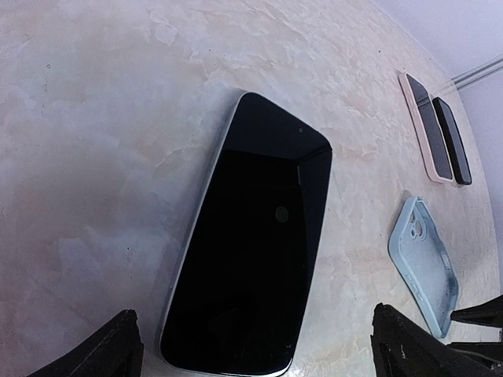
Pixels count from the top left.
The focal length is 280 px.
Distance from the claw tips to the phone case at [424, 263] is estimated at 0.209 meters.
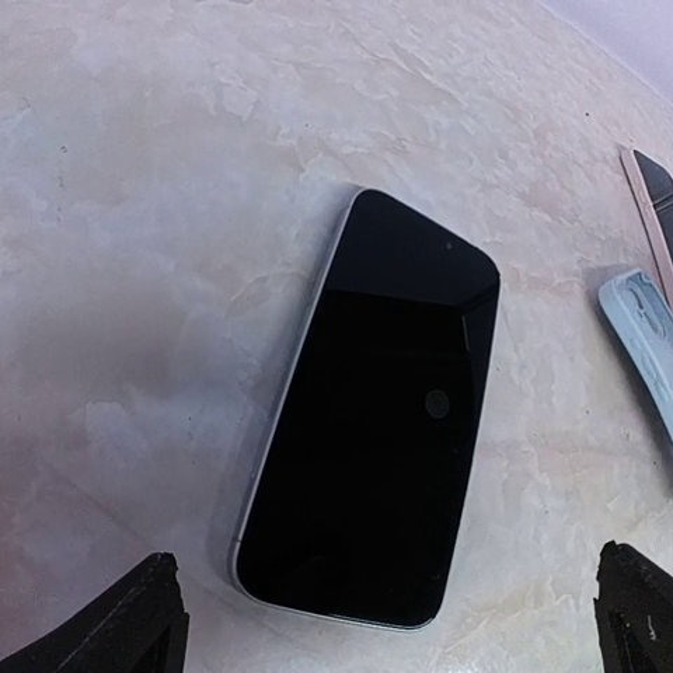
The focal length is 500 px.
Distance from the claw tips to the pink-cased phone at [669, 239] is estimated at 0.332 meters.
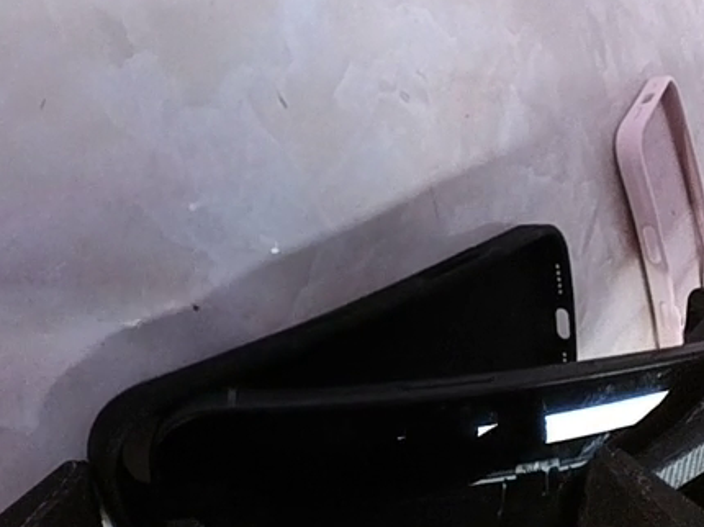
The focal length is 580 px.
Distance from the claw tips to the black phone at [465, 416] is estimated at 0.028 meters.
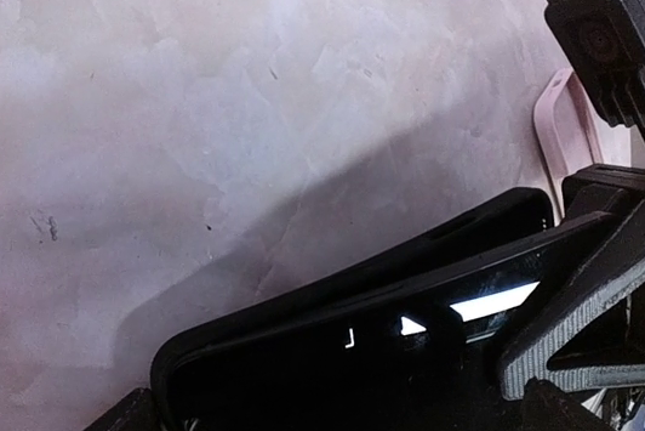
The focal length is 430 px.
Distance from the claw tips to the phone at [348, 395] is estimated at 0.008 meters.
